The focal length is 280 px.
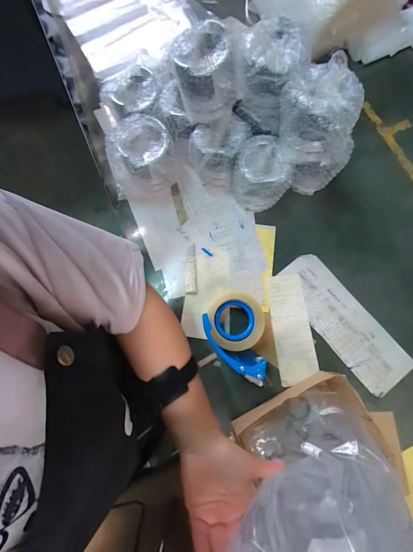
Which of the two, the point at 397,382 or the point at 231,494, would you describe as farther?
the point at 397,382

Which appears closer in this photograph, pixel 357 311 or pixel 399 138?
pixel 357 311

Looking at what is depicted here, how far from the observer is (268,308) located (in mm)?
559

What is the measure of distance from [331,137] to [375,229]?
0.24 meters

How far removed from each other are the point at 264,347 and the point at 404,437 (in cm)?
28.4

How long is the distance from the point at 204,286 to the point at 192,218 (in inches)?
6.11

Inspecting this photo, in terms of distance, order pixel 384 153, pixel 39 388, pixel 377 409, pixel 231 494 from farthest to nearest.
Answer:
pixel 384 153
pixel 377 409
pixel 231 494
pixel 39 388

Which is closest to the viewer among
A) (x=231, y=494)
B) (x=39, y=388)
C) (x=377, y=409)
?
(x=39, y=388)

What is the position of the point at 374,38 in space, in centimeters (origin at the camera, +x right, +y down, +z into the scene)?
(40.4, -57.1, 66.9)

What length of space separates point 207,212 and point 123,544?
0.69 meters

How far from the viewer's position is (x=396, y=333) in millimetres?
543

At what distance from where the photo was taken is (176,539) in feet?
1.70

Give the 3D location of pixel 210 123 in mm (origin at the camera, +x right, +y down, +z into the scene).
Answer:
(8, -303, 551)

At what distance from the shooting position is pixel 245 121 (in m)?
0.55

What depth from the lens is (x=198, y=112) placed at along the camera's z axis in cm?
53.7

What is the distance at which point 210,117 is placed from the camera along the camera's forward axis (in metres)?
0.54

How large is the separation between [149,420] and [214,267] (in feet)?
1.08

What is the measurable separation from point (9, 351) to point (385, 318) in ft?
2.01

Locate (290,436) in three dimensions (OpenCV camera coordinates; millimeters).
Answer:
(148, 282, 489)

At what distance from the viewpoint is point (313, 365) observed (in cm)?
53.4

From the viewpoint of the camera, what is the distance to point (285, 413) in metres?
0.50

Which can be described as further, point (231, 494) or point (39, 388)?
point (231, 494)

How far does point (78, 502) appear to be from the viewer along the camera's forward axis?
0.20 m
